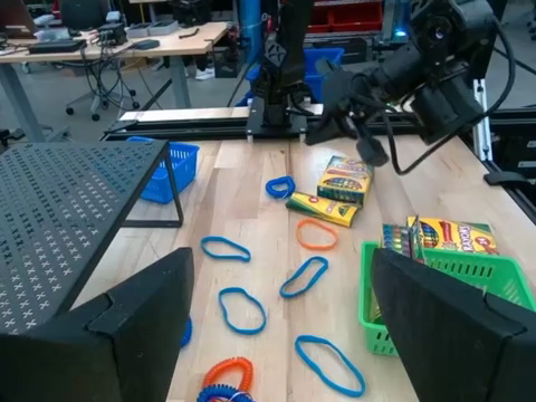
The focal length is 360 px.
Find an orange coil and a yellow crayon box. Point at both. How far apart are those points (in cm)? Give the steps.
Orange coil: pixel (231, 363), depth ≈ 35.2 cm
Yellow crayon box: pixel (343, 185), depth ≈ 55.1 cm
Gap across the image ≈ 24.2 cm
Depth gap = 55.1 - 35.2 = 19.9 cm
Distance = √(gap across the image² + depth gap²) = √(24.2² + 19.9²) = 31.3 cm
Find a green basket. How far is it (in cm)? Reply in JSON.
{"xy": [491, 273], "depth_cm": 37.6}
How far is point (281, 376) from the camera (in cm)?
34.1
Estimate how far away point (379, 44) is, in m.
3.580
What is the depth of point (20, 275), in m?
0.279
